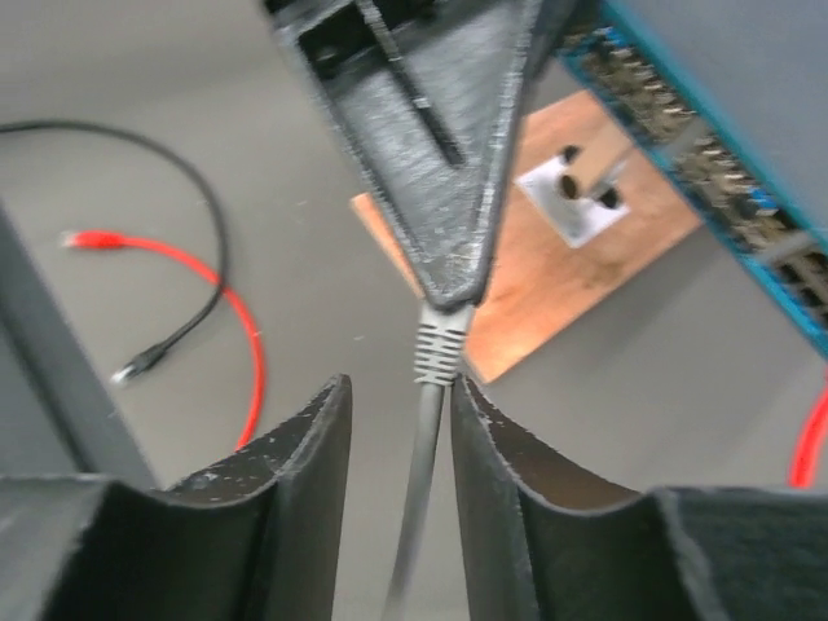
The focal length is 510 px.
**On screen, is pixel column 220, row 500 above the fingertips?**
No.

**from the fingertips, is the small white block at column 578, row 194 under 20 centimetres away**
No.

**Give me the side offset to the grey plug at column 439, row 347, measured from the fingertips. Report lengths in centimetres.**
Right 1.1 centimetres.

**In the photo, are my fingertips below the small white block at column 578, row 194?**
Yes.

